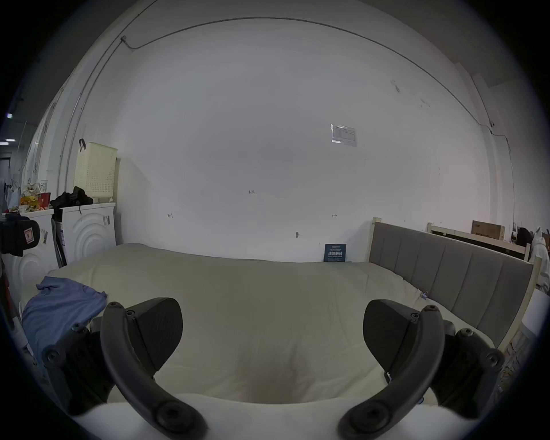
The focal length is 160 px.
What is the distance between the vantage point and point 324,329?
43.9 cm

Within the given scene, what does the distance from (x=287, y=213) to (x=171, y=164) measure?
3.223 ft

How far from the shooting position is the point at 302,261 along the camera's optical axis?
1.166 metres

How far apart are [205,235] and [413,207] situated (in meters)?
1.818

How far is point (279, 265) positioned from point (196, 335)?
0.697 metres

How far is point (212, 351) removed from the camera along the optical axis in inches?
12.78

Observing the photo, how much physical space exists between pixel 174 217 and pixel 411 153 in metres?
2.169

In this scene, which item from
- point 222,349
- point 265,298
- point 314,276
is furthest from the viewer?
point 314,276

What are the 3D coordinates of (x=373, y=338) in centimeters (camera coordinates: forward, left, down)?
(7.3, -6.3, 7.6)

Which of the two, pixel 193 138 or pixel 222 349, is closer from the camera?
pixel 222 349

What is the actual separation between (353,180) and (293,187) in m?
0.472

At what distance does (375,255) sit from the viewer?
3.316 ft

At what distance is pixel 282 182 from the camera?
3.636 ft

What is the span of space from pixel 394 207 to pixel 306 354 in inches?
52.47

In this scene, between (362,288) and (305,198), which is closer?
(362,288)

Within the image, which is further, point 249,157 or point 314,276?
point 249,157

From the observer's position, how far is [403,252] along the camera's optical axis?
2.388 feet

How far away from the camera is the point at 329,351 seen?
344mm

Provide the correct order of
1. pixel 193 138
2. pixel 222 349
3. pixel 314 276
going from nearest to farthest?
pixel 222 349, pixel 314 276, pixel 193 138

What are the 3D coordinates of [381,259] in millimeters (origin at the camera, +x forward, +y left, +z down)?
(929, -720, 265)

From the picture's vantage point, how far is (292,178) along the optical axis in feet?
3.637

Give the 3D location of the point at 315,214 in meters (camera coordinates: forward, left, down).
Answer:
(1.139, -0.288, -0.041)

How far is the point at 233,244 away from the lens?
1.135 metres
